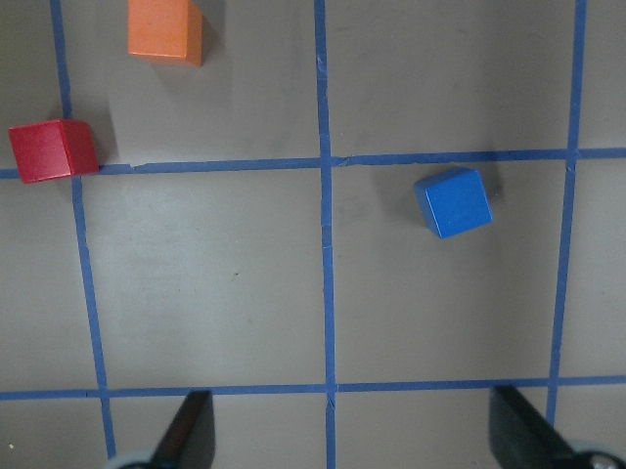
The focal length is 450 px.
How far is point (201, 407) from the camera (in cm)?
13.2
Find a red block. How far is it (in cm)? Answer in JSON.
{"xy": [53, 149], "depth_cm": 39.2}
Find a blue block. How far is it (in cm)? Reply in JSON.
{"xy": [453, 200], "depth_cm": 39.7}
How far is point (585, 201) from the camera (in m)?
0.45
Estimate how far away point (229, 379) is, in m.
0.49
